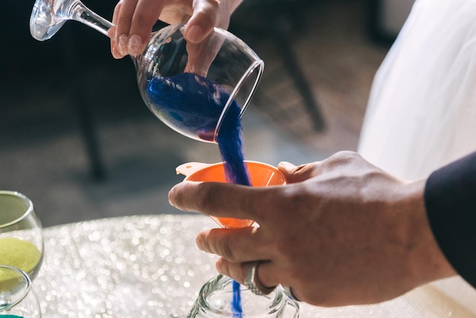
object length the glass rim at (236, 89): 0.069 m
the plastic funnel at (219, 176) depth estimate: 0.719 m
depth to the glass rim at (236, 89): 0.693 m
